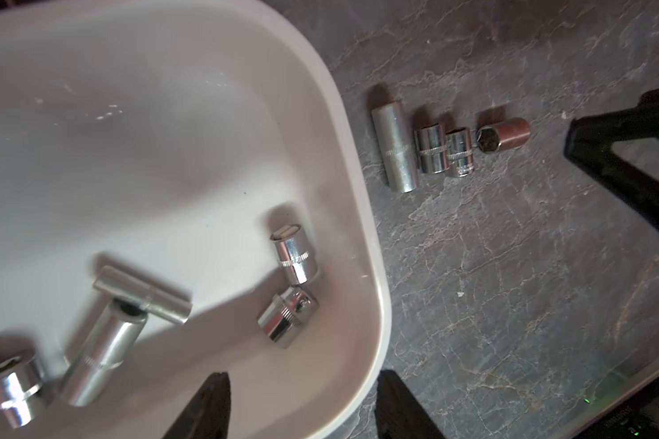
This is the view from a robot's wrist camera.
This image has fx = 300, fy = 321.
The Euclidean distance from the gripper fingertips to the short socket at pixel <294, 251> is 79 mm.
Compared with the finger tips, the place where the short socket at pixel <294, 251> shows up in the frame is higher.
